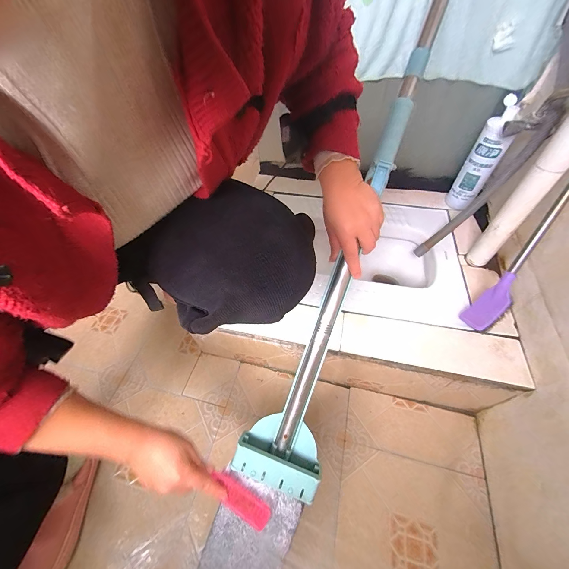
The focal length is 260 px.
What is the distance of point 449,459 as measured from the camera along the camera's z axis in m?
0.58

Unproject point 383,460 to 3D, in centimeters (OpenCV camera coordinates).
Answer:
(22.2, 39.6, 58.3)

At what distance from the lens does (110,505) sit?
0.54 m

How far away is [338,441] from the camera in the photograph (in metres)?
0.61

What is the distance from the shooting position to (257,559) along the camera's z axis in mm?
394

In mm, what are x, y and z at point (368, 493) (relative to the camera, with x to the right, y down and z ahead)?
(177, 442, 550)

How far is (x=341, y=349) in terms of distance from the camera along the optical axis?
539 mm

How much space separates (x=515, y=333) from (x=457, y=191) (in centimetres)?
44.0

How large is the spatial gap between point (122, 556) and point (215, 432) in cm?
25.3

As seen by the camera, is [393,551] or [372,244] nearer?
[372,244]

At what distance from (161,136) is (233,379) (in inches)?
24.07

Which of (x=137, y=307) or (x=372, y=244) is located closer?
(x=372, y=244)

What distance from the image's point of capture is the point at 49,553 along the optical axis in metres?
0.46

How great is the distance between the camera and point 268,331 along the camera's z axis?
1.830ft

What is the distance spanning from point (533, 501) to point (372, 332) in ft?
1.24

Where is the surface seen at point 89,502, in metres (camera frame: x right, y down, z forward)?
(-0.408, 0.457, 0.544)

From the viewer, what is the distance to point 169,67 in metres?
0.18

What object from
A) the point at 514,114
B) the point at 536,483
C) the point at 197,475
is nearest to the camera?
the point at 197,475

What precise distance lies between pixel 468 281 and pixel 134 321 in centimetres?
94.2

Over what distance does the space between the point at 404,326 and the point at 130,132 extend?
1.896 ft

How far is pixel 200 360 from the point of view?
73.0 cm

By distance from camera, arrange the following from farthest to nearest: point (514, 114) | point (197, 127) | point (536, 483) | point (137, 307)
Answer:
1. point (137, 307)
2. point (514, 114)
3. point (536, 483)
4. point (197, 127)

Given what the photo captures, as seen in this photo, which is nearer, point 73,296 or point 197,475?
point 73,296
